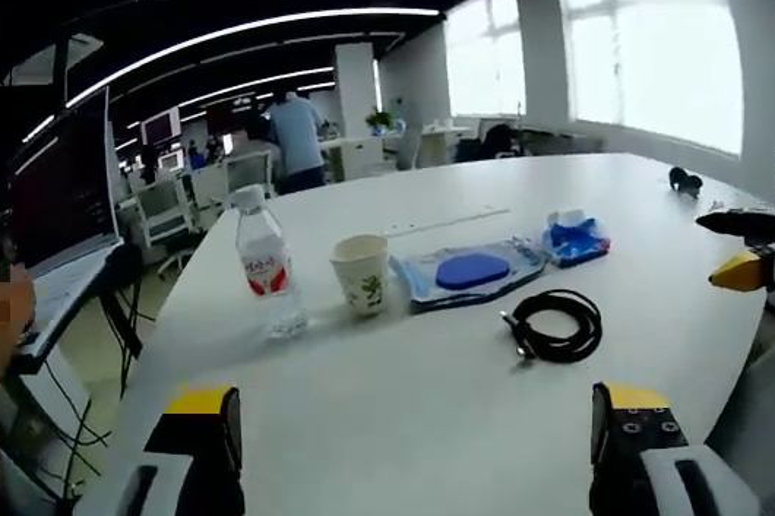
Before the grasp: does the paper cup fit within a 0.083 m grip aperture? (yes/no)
Yes
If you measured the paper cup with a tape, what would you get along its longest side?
0.100 m
